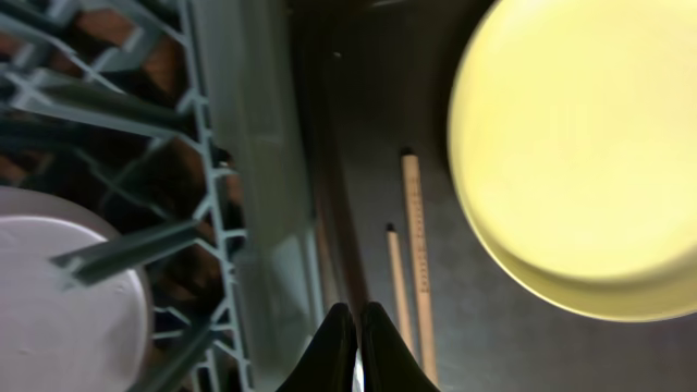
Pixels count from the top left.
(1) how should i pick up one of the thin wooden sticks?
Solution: pinch it gently across its narrow width, near the middle.
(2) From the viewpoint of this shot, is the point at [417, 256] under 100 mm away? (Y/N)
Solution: N
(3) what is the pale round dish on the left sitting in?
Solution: a grey-green dish rack
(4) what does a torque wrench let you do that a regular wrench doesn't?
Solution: it lets you tighten a bolt to a set amount of torque.
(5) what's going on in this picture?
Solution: a dark gripper is over a dark surface with a dish rack holding a pale round dish on the left, two thin wooden sticks in the middle and a yellow round dish on the right.
